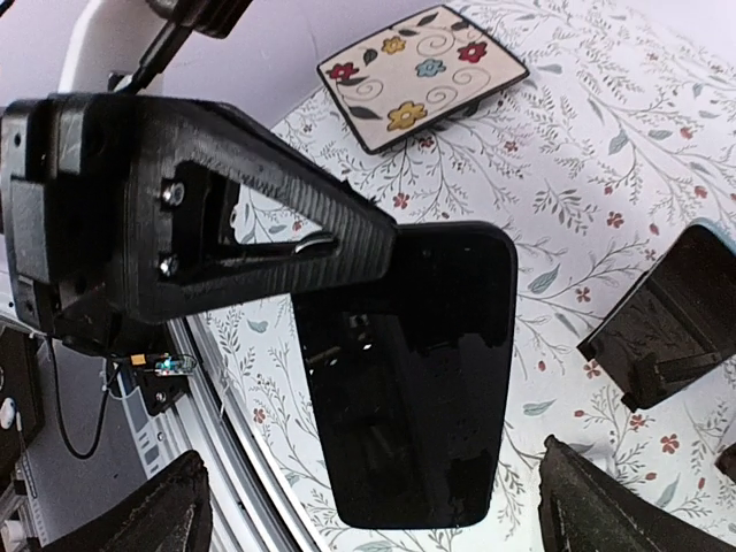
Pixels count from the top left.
> Range to pixel (435,43)? Use a full sentence.
The estimated depth of pixel (435,43) from the camera is 449 mm.
> How much farther off is pixel (73,431) than pixel (329,275)? Use a full sentence.
Relative to pixel (329,275), pixel (73,431) is further back by 320 mm.
> What's the camera depth reading for the phone @ (403,368)? Use a full sentence.
Measured from the camera, the phone @ (403,368) is 129 mm away.
> depth from camera for pixel (707,228)
Use a full sentence.
Pixel (707,228) lies at roughly 139 mm from the camera.
> What's the distance from my viewpoint to pixel (296,352)? Use a full sentence.
Pixel (296,352) is at a depth of 364 mm.
> Camera distance of pixel (460,285)? Use a full sentence.
From the lens, pixel (460,285) is about 118 mm away.
> please estimate depth for pixel (444,363)
Use a full sentence.
From where the picture was taken, pixel (444,363) is about 126 mm away.
